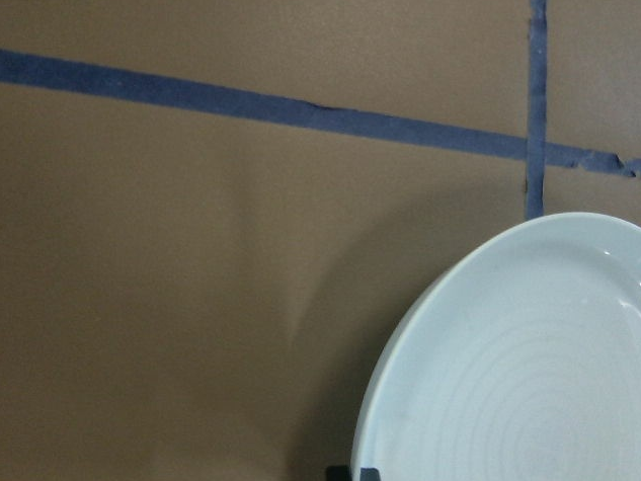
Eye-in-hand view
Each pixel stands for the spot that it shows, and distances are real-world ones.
The Euclidean distance from pixel x=465, y=306 to pixel x=425, y=417 measures 44 mm.
Looking at pixel x=562, y=349 and pixel x=100, y=177, the camera sits closer to pixel x=100, y=177.
Pixel x=465, y=306 has a depth from the camera of 177 mm.
From pixel x=562, y=349 to pixel x=339, y=193 it is 115 mm.
Straight-line distance, pixel x=100, y=177 to pixel x=294, y=104: 68 mm.
The camera sees pixel x=339, y=193 at a depth of 170 mm.
The camera's distance to pixel x=294, y=104 comes out to 166 mm.
Looking through the camera, pixel x=130, y=459 is about 145 mm away.
